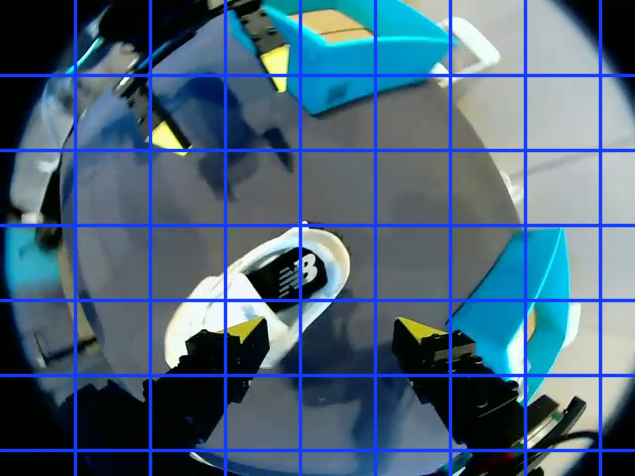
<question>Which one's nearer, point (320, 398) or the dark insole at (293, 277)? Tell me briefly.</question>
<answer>Closer: the dark insole at (293, 277)</answer>
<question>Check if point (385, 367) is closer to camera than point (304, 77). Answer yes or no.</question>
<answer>No.</answer>
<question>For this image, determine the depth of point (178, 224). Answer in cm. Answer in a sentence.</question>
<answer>I'd estimate 24.3 cm.</answer>
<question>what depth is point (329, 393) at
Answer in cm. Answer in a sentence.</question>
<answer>It's roughly 27.3 cm from the lens.</answer>
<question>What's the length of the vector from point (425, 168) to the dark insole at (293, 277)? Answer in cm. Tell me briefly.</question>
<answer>27.2 cm</answer>
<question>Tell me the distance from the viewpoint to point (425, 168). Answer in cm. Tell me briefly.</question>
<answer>Around 31.1 cm.</answer>
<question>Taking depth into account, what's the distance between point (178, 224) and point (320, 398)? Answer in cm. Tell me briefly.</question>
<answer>~34.6 cm</answer>
